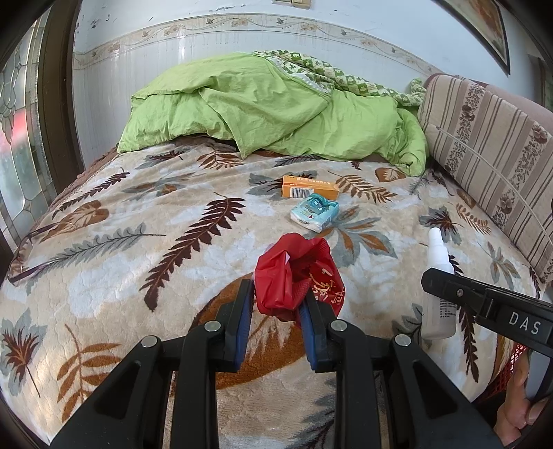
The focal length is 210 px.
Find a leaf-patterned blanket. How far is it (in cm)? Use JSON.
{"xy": [158, 239], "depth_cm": 25.9}
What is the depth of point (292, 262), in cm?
10.8
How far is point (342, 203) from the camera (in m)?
0.381
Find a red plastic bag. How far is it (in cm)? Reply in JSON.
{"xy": [296, 264], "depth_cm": 11.2}
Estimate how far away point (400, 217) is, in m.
0.361
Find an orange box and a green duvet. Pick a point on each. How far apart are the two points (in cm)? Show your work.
Orange box: pixel (294, 187), depth ≈ 37.5 cm
Green duvet: pixel (283, 102), depth ≈ 53.0 cm
Gap across the image ≈ 29.1 cm
Depth gap = 53.0 - 37.5 = 15.5 cm
Total distance = √(gap across the image² + depth gap²) = √(29.1² + 15.5²) = 33.0 cm
